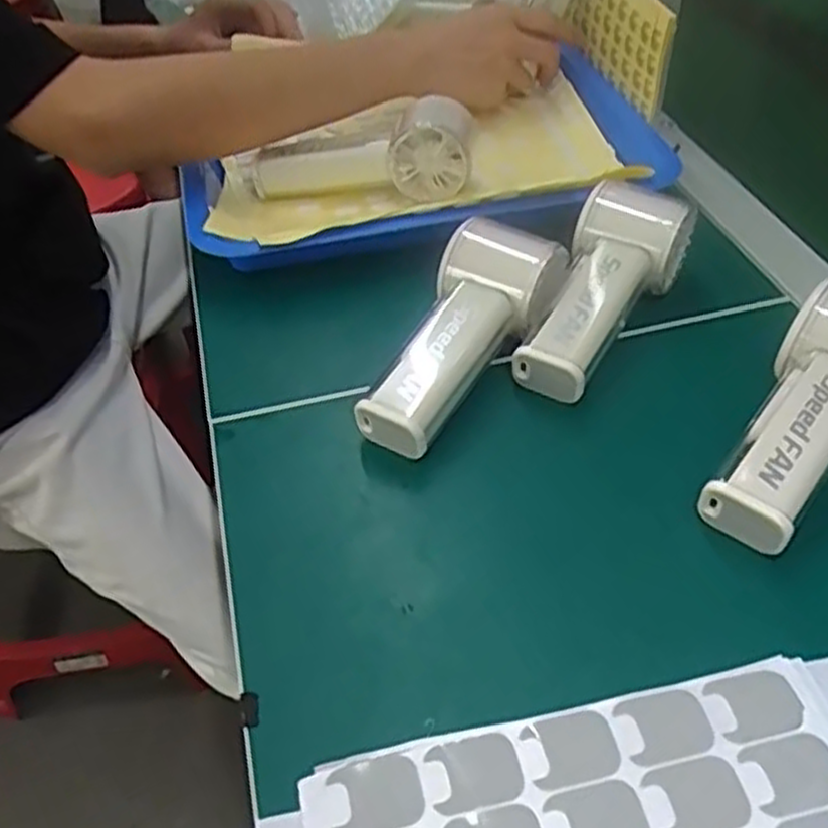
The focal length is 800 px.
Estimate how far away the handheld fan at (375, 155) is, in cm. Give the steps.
Opposite edges: (255, 155), (470, 161)
Real span: about 14.7 cm
Span in the image = sqrt((470 - 255)^2 + (161 - 155)^2) = 215 px
Distance = focal length * real span / span in the image = 800 * 14.7 / 215 = 54.7 cm
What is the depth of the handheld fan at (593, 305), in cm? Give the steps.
Opposite edges: (653, 191), (555, 400)
Real span: about 13.1 cm
Span in the image = sqrt((653 - 555)^2 + (400 - 191)^2) = 231 px
Distance = focal length * real span / span in the image = 800 * 13.1 / 231 = 45.4 cm
